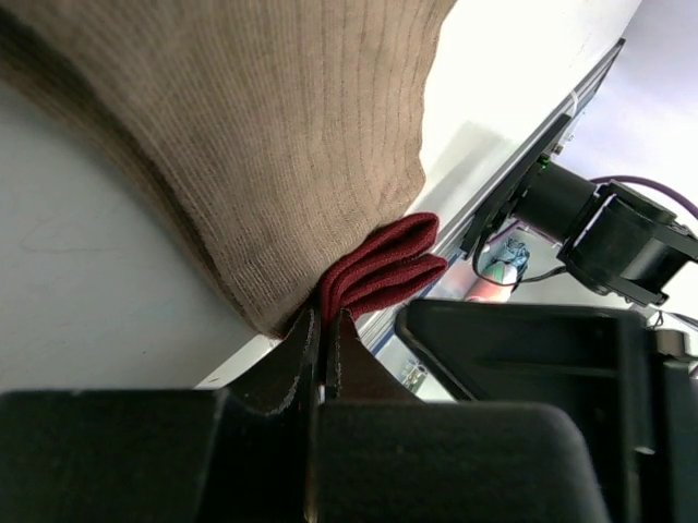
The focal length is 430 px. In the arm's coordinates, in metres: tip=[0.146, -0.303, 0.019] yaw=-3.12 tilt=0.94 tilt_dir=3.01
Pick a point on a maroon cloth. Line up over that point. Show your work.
Maroon cloth: at (388, 269)
Spot straight below the gripper: (306, 298)
Offset right in the image ≈ 0.027 m
Offset up in the image ≈ 0.002 m
Image right, in the arm's axes = (cos(yaw), sin(yaw)) = (cos(-3.12), sin(-3.12)) = (-1.000, -0.022)
Image up, in the arm's axes = (-sin(yaw), cos(yaw)) = (0.022, -1.000)
Move = offset right × image right + offset up × image up = 0.027 × (-1.000, -0.022) + 0.002 × (0.022, -1.000) = (-0.027, -0.003) m
New position = tip + move = (0.146, -0.303) + (-0.027, -0.003) = (0.119, -0.306) m
Distance to move = √((-0.027)² + (-0.003)²) = 0.027 m
Lined up to begin with (within 0.02 m)? 0.027 ≥ 0.02, so no
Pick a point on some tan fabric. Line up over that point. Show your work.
Tan fabric: at (263, 119)
Spot straight below the gripper: (306, 298)
Offset right in the image ≈ -0.005 m
Offset up in the image ≈ 0.082 m
Image right, in the arm's axes = (cos(yaw), sin(yaw)) = (cos(-3.12), sin(-3.12)) = (-1.000, -0.022)
Image up, in the arm's axes = (-sin(yaw), cos(yaw)) = (0.022, -1.000)
Move = offset right × image right + offset up × image up = -0.005 × (-1.000, -0.022) + 0.082 × (0.022, -1.000) = (0.007, -0.082) m
New position = tip + move = (0.146, -0.303) + (0.007, -0.082) = (0.153, -0.385) m
Distance to move = √(0.007² + (-0.082)²) = 0.082 m
Lined up to begin with (within 0.02 m)? 0.082 ≥ 0.02, so no
